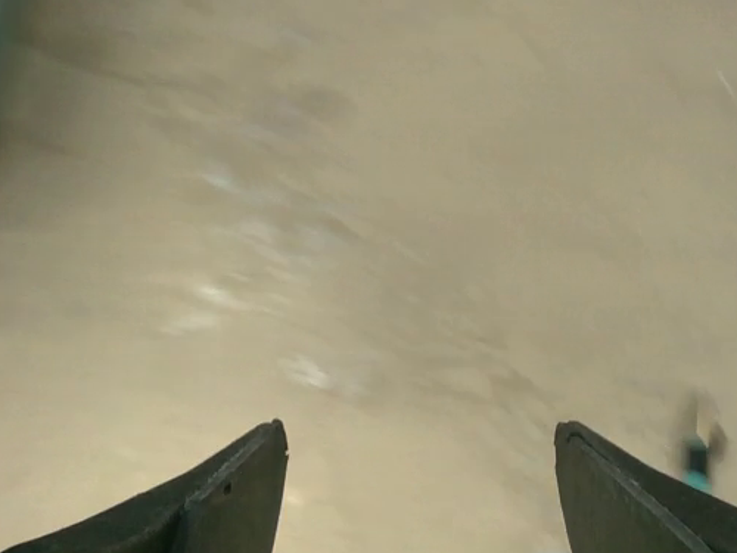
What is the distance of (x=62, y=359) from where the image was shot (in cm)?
36.2

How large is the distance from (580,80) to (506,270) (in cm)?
12.7

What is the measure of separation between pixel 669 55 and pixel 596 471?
13.16 inches

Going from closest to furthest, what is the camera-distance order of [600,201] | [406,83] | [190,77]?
[600,201] < [406,83] < [190,77]

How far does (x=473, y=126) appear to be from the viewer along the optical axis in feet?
1.218

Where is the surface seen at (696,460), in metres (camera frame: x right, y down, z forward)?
(0.157, 0.088, 0.287)

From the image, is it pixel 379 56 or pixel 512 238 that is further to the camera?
pixel 379 56

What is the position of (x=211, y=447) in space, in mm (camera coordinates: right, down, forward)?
(-79, 88, 330)

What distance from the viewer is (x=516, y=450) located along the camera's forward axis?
0.303m

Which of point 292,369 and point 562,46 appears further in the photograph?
point 562,46

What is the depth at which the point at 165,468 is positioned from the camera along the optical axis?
33.1 centimetres

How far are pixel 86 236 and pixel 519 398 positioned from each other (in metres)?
0.263

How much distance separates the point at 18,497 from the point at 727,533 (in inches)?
14.01

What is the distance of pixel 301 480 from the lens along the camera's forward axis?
0.317 metres

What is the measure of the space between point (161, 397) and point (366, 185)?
0.160 metres

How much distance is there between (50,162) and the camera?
0.411 m

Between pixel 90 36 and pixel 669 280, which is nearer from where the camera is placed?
pixel 669 280

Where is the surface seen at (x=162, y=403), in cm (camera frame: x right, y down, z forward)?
(-10.7, 6.7, 34.3)

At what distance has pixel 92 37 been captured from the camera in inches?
17.37

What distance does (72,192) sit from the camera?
15.75 inches

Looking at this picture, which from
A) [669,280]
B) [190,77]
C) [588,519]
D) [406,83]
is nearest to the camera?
[588,519]

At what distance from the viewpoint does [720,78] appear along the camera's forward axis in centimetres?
35.6

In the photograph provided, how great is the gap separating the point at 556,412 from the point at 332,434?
11.3cm
